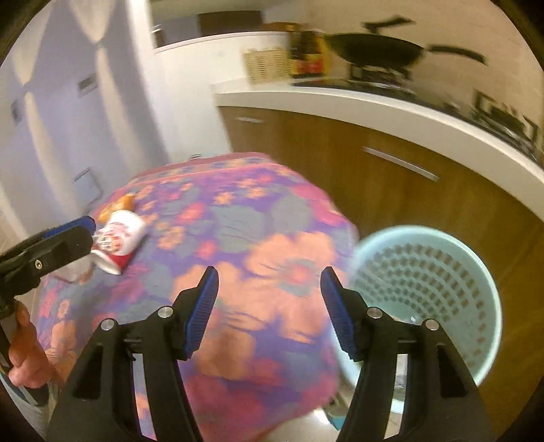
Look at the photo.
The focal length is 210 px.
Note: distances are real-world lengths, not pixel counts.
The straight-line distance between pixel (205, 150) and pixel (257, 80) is 0.355 meters.
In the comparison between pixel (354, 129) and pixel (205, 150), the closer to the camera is pixel (354, 129).
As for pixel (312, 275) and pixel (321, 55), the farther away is pixel (321, 55).
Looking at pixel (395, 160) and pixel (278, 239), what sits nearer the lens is pixel (278, 239).
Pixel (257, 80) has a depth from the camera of 0.683 meters.
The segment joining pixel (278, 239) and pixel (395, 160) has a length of 0.255 meters.
